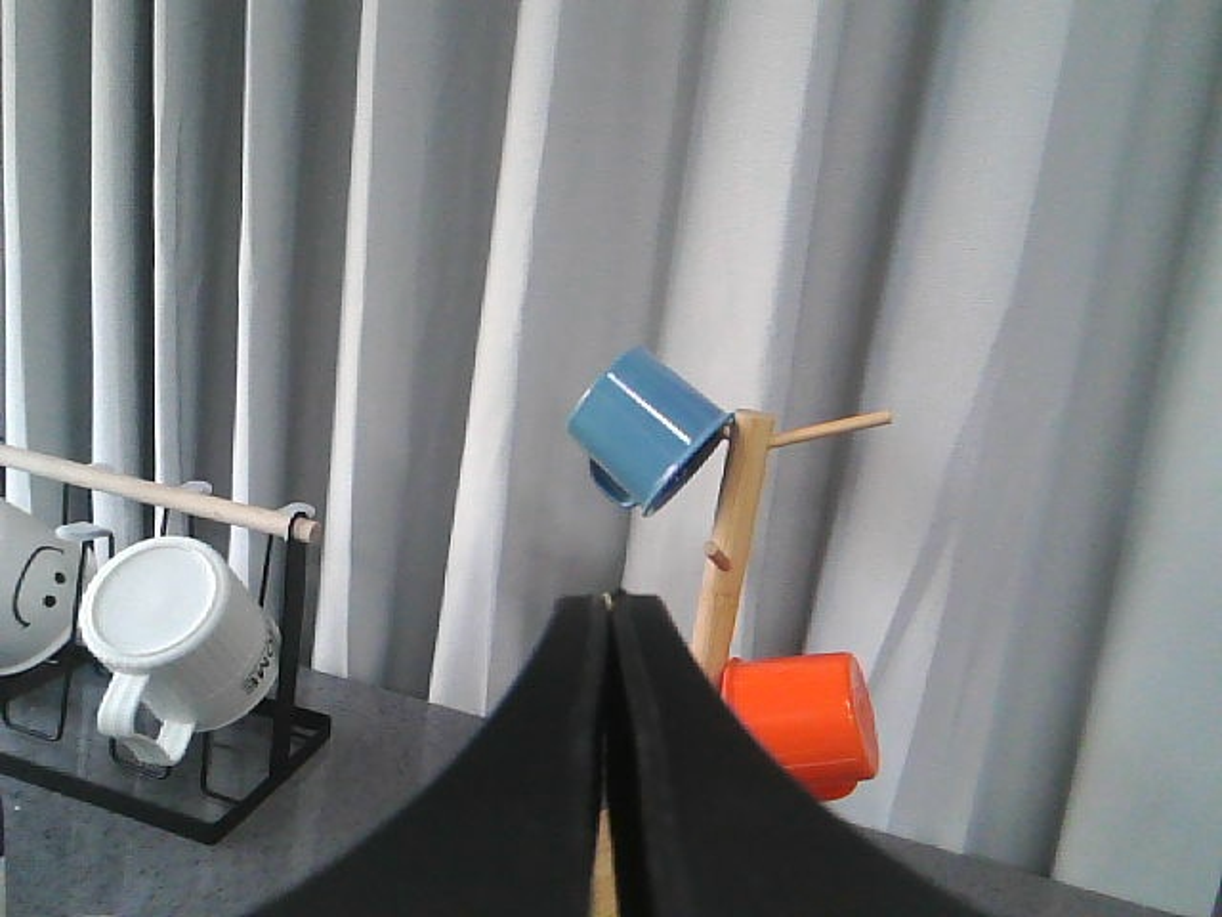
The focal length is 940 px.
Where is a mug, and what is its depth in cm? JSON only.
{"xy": [188, 644], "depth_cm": 49.5}
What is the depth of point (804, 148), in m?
0.567
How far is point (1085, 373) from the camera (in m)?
0.575
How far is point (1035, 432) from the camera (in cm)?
57.2
